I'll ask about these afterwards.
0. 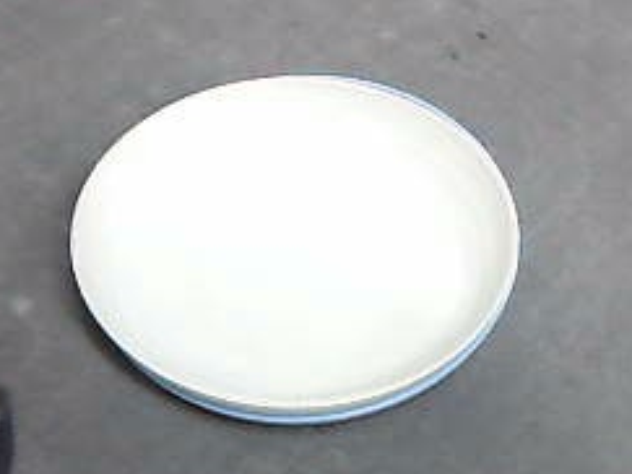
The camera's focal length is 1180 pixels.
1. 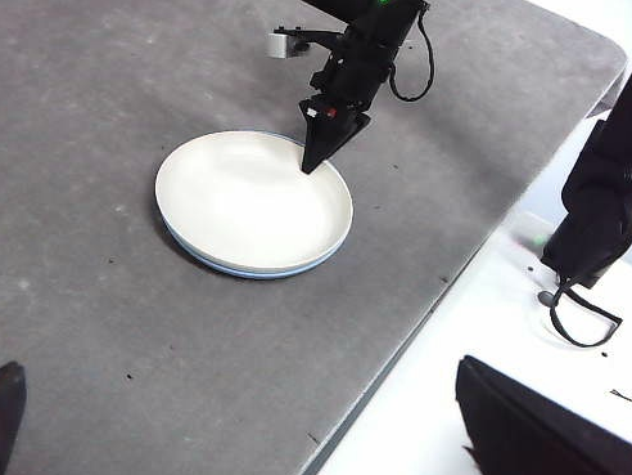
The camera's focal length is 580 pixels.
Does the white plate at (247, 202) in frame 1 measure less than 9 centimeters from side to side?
No
